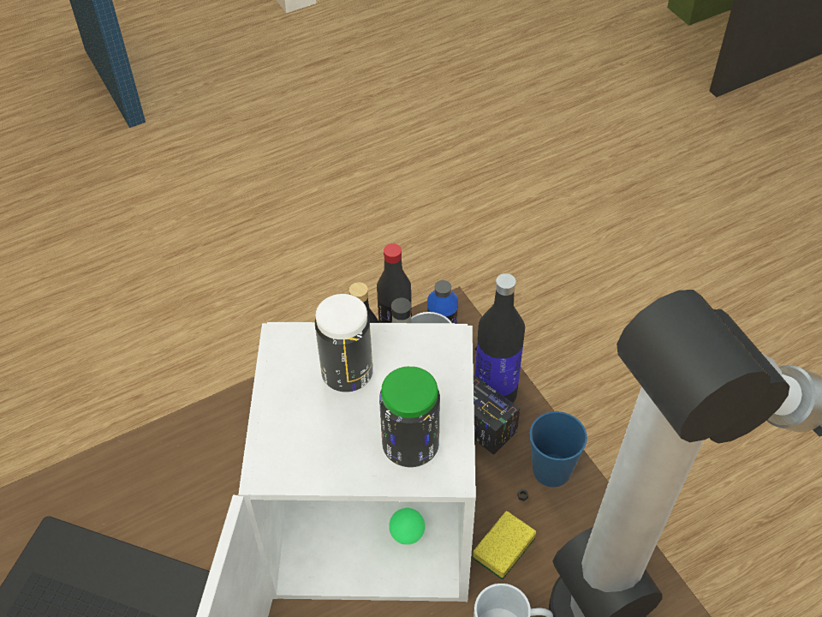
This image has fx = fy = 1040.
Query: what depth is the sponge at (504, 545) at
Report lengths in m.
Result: 1.62
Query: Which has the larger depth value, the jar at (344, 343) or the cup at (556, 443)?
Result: cup
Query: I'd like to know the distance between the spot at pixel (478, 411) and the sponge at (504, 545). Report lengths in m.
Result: 0.22
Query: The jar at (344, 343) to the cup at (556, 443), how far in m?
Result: 0.53
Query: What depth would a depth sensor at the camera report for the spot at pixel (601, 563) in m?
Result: 1.37
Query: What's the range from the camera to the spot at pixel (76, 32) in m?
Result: 3.65
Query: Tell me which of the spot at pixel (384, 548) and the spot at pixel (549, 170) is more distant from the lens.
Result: spot at pixel (549, 170)
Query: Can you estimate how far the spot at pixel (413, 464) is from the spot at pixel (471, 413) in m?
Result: 0.12
